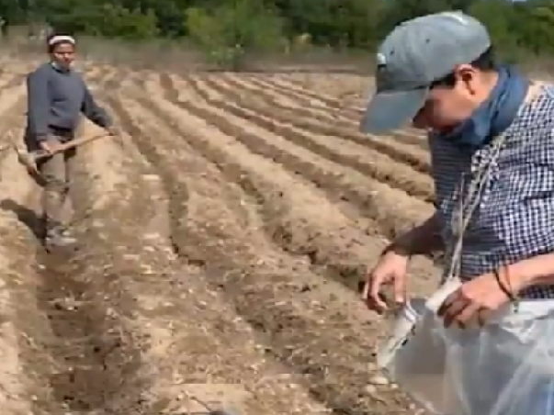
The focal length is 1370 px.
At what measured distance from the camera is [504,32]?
67837 millimetres

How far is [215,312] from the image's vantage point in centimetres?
856

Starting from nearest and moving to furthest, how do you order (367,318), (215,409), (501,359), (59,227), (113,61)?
(501,359) → (215,409) → (367,318) → (59,227) → (113,61)

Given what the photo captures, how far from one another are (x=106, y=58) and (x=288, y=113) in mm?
33806

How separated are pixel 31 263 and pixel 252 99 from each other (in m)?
21.4

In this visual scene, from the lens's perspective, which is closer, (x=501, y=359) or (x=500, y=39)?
(x=501, y=359)

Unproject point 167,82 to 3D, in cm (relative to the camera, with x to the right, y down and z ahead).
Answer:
(-324, -371, 4065)

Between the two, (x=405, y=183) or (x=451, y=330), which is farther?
(x=405, y=183)

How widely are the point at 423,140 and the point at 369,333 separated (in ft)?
36.8

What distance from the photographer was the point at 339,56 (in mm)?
62266

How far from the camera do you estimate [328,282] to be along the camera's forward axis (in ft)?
30.9

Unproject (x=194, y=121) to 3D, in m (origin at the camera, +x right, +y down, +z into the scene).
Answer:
(-1.41, -1.47, 23.49)

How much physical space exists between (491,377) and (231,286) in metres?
6.48

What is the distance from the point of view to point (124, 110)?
26451mm

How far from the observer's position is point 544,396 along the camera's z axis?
2919mm

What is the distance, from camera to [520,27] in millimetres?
75201

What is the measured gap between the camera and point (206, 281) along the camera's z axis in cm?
963

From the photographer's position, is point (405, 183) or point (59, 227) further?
point (405, 183)

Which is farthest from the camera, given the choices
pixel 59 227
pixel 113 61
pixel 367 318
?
pixel 113 61

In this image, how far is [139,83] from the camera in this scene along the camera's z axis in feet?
128

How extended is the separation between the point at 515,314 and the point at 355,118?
2234cm

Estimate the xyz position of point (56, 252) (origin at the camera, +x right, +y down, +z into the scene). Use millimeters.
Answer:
(-1747, 353, 10879)

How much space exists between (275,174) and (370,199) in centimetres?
249
